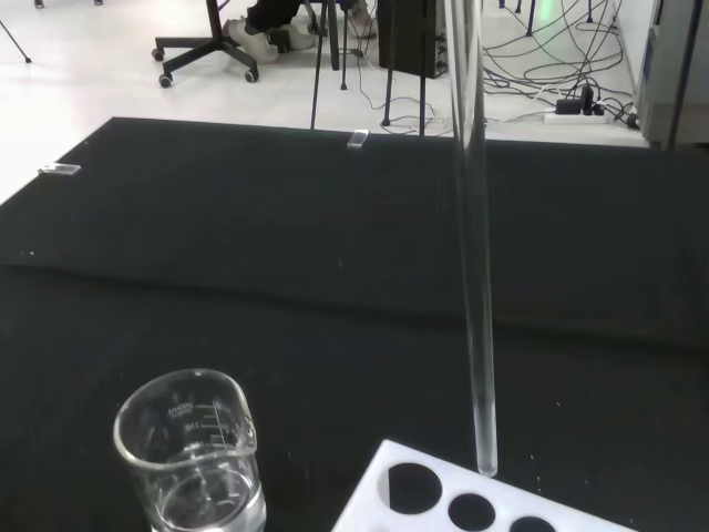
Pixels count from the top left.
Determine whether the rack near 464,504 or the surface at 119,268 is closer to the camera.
The rack near 464,504 is closer.
